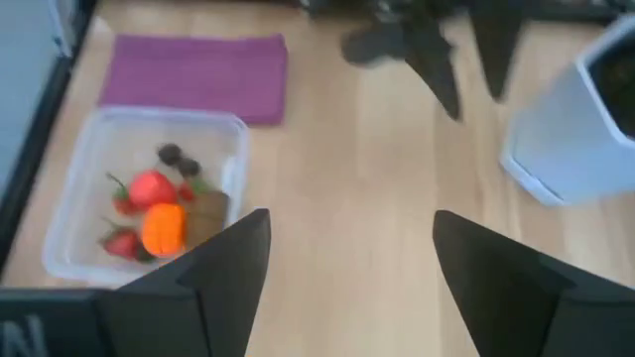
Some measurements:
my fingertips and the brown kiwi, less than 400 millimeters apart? yes
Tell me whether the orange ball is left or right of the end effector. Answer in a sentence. Aligning the TCP with the orange ball requires a shift to the left.
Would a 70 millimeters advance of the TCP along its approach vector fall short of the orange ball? yes
